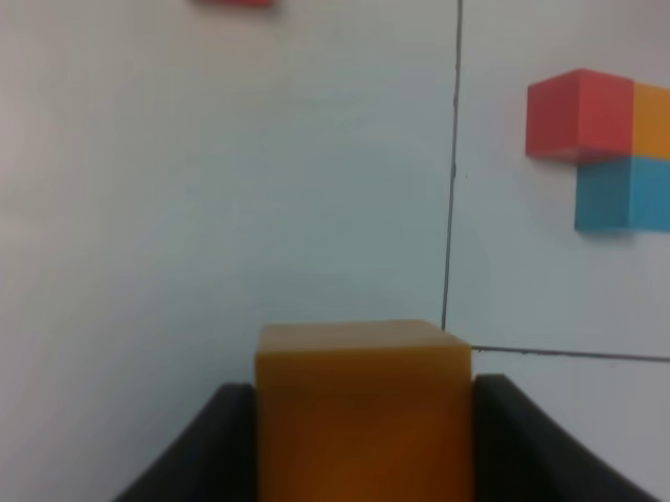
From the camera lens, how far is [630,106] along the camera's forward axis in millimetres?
347

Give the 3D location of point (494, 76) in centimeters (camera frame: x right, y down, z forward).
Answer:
(8.8, -9.8, 35.9)

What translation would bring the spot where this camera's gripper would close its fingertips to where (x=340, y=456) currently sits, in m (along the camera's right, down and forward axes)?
(-0.002, 0.010, 0.004)

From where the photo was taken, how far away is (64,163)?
26.3cm

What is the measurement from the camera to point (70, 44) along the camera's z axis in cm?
26.4

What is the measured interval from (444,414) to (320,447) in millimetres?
25

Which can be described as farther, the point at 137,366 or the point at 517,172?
the point at 517,172

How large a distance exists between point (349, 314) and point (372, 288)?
18 mm

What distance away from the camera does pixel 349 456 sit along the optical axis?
0.124 metres

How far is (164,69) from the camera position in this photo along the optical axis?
281 mm

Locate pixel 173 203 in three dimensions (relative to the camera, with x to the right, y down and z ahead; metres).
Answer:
(-0.072, -0.022, 0.282)

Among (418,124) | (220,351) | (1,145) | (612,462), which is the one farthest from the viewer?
(418,124)

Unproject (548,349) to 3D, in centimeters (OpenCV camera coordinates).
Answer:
(12.5, 5.8, 38.0)

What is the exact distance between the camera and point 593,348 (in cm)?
39.6

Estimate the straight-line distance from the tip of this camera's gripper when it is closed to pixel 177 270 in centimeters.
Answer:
18.0

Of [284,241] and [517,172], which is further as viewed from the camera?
[517,172]

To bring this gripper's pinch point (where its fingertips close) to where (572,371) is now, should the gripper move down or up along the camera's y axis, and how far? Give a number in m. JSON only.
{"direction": "down", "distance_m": 0.042}

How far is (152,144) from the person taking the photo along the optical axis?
278 millimetres

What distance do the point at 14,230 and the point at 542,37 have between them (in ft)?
0.977

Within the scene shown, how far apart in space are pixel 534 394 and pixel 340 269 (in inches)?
5.80

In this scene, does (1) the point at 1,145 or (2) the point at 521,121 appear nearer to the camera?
(1) the point at 1,145

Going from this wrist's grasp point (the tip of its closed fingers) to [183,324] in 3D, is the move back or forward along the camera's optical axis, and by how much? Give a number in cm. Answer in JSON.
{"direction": "forward", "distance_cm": 16.4}

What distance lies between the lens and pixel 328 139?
31.5cm

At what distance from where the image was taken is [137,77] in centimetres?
27.6

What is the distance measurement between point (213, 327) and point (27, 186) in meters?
0.096

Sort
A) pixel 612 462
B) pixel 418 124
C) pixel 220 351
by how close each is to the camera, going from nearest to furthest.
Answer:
pixel 612 462 < pixel 220 351 < pixel 418 124

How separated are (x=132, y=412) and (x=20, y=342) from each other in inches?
7.03
